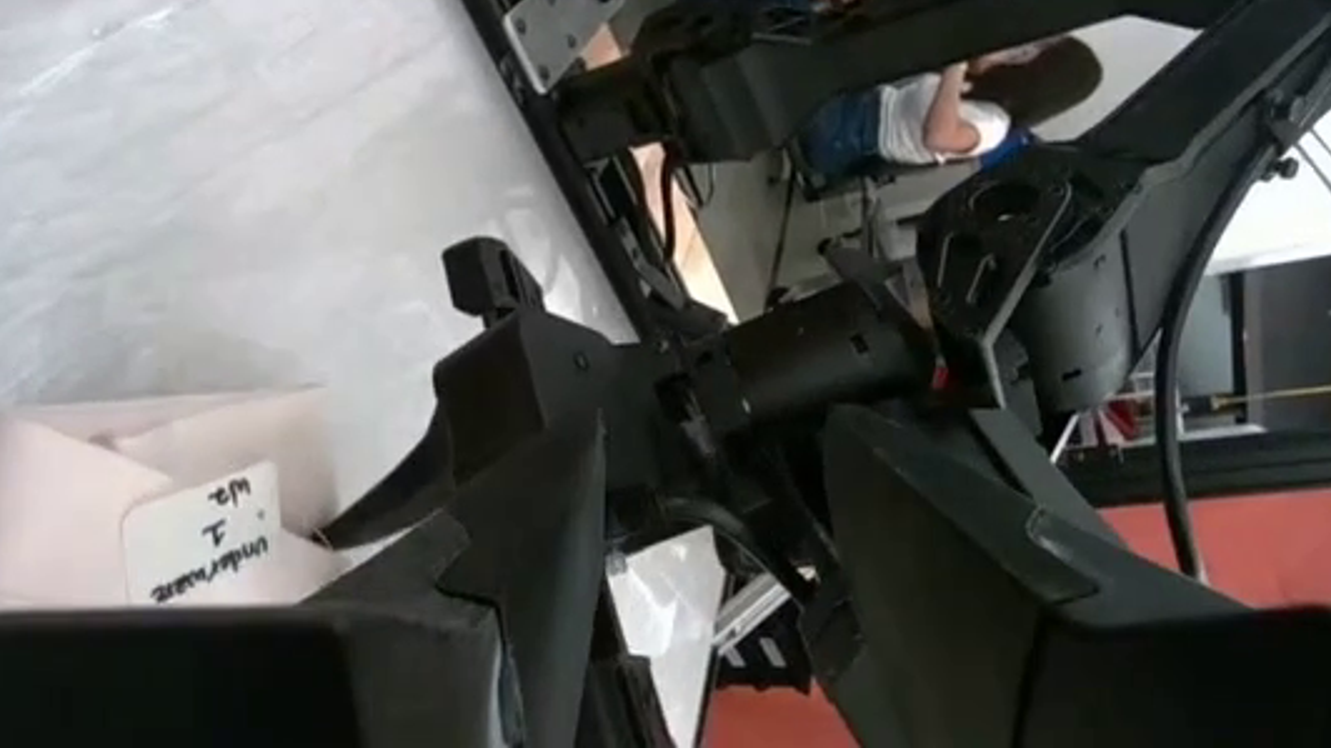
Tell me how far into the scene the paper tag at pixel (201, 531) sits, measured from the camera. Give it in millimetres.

270mm

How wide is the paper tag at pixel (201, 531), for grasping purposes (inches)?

1.3in

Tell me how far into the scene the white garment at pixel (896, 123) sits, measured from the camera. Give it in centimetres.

223.1cm

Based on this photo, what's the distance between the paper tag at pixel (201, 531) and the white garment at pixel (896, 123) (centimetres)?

221.7cm

